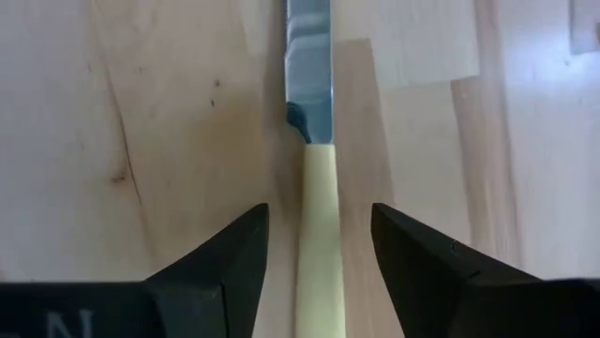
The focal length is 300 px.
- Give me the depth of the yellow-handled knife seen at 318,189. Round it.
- The camera is 4 in from the yellow-handled knife seen at 318,189.
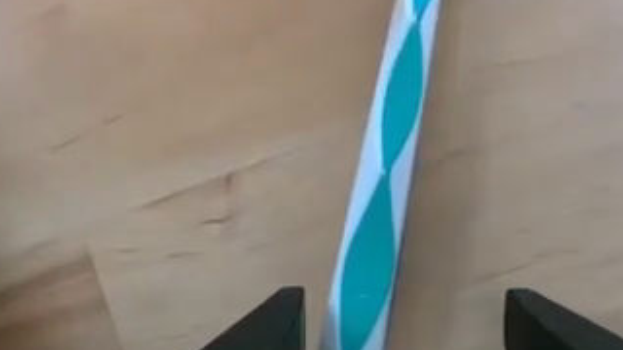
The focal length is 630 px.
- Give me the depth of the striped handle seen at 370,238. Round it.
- The camera is 4 in from the striped handle seen at 370,238.
